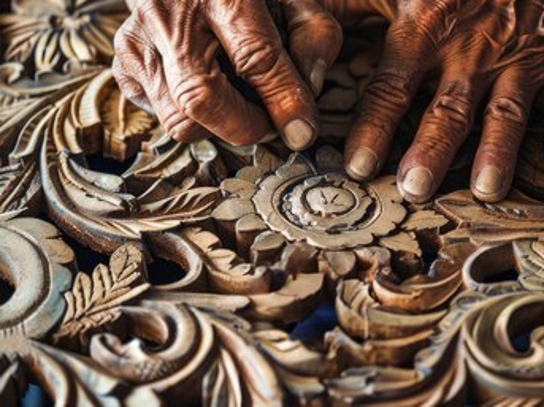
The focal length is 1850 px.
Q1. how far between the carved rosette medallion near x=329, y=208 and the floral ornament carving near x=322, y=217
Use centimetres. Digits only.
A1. 0.6

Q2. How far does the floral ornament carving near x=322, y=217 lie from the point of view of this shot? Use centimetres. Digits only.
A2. 84.9

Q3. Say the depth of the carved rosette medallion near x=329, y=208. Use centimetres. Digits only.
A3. 85.2

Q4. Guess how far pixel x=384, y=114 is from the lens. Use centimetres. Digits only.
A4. 88.6

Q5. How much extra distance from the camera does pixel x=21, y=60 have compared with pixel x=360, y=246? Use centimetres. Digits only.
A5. 13.7

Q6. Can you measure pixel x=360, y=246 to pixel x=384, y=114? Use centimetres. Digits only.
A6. 8.1

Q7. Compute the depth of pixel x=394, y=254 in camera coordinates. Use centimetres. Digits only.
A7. 83.2

